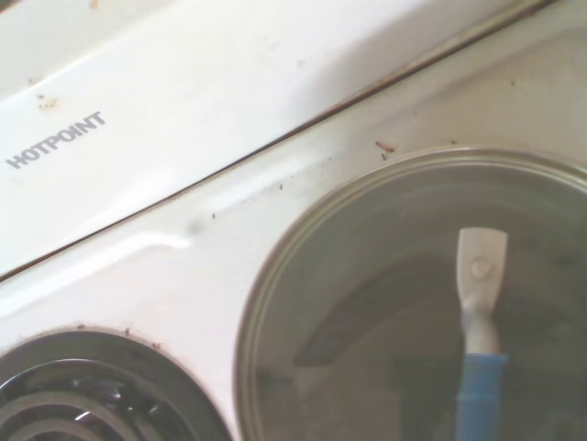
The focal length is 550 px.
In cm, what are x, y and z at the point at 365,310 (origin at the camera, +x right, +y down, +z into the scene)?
(3.1, 4.2, 26.5)

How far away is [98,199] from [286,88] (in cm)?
10.8

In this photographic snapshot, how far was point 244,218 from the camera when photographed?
0.295 m

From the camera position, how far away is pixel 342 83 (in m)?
0.260

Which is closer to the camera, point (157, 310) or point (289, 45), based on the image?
point (289, 45)

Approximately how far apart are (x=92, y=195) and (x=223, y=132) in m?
0.071

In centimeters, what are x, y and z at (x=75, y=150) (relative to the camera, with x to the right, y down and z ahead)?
(-9.5, -3.1, 23.3)

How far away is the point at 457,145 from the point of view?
0.828 ft

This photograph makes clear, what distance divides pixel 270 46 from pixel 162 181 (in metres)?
0.096

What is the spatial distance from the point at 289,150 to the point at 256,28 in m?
0.088

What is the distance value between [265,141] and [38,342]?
17.4 centimetres

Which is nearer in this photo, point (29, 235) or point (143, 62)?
point (143, 62)

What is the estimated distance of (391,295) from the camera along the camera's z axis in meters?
0.264

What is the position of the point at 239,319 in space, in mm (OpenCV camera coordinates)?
(-33, 52, 296)

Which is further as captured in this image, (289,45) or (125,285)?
(125,285)

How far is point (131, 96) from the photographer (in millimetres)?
215

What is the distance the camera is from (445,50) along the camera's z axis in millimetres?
272

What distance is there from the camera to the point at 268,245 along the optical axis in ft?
0.962

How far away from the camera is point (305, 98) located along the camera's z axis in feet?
0.849

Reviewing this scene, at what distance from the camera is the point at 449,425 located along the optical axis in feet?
0.834

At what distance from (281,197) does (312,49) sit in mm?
87
